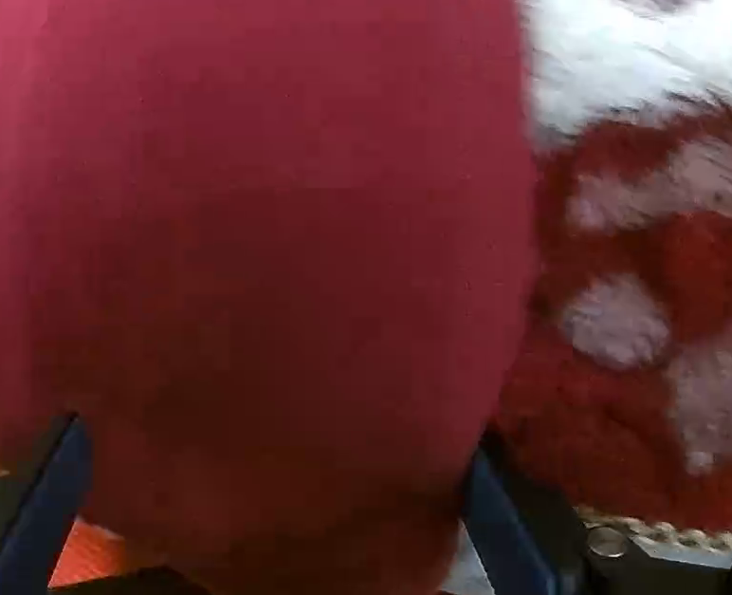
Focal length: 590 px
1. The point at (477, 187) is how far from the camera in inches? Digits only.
4.6
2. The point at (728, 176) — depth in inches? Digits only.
3.8
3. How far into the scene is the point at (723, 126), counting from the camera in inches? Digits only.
3.9
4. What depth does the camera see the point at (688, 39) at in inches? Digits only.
4.0
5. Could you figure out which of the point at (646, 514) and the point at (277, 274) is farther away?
point at (277, 274)
